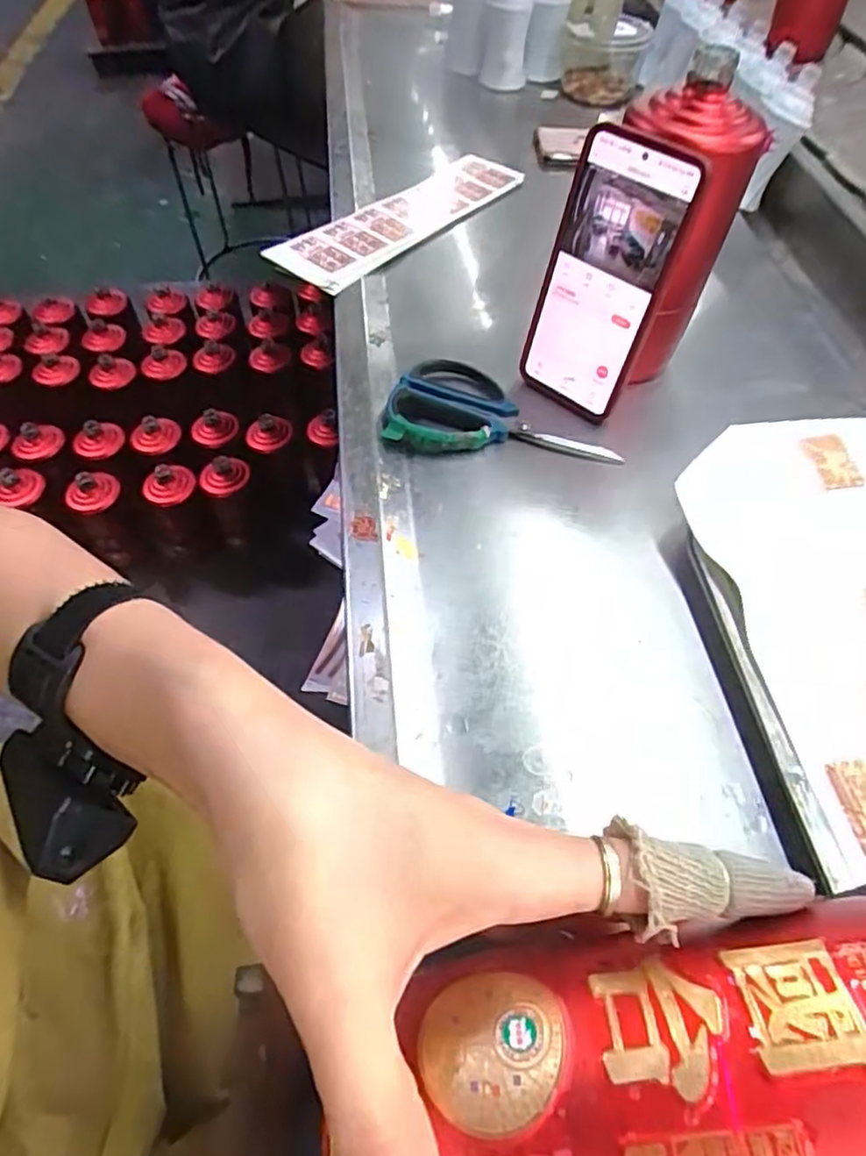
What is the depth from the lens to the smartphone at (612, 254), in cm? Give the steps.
Opposite edges: (650, 138), (552, 399)
True size across the view: about 18.3 cm
Size in the image = sqrt((650 - 552)^2 + (399 - 138)^2) = 279 px
Focal length: about 660 px
Depth = focal length * true size / size in the image = 660 * 18.3 / 279 = 43.3 cm
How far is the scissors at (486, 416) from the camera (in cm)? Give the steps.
Opposite edges: (382, 441), (617, 453)
True size across the view: about 16.7 cm
Size in the image = sqrt((617 - 382)^2 + (453 - 441)^2) = 235 px
Depth = focal length * true size / size in the image = 660 * 16.7 / 235 = 46.9 cm
